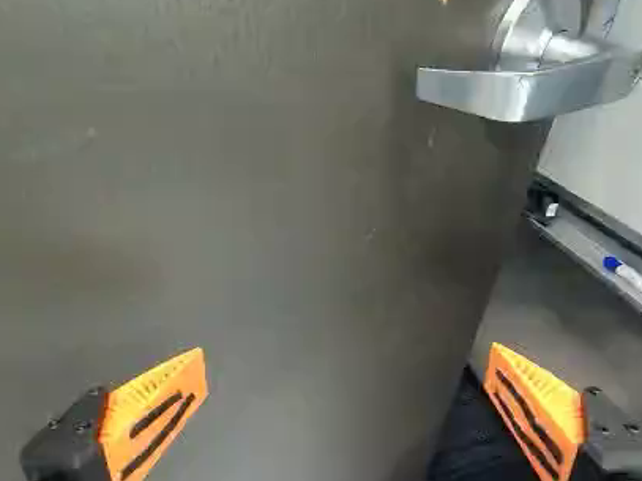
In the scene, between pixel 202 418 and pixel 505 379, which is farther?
pixel 202 418

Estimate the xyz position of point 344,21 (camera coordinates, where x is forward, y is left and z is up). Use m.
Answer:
(0.183, -0.011, 0.101)

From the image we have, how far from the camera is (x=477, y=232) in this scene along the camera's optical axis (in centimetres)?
34.2

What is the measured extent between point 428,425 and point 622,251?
0.438 m

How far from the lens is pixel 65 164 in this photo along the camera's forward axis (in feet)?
0.485

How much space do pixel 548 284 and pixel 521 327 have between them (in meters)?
0.162

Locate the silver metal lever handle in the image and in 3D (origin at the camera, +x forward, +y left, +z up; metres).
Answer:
(507, 93), at (0.186, -0.091, 0.071)

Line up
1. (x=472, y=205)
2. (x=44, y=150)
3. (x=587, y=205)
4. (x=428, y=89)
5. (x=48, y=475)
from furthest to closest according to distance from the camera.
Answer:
(x=587, y=205) > (x=472, y=205) > (x=428, y=89) > (x=44, y=150) > (x=48, y=475)

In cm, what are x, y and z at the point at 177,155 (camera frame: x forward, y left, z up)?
(16.9, 6.1, 3.6)

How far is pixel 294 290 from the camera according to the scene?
24.7 cm

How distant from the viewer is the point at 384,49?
201mm

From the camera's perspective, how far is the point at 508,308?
1003mm

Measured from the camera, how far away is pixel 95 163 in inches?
6.03

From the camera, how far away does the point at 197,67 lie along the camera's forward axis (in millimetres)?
158

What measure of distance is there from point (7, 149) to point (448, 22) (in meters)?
0.215

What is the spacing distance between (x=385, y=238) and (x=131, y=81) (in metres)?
0.181

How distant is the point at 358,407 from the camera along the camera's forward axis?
15.04 inches

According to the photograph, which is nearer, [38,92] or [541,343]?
[38,92]
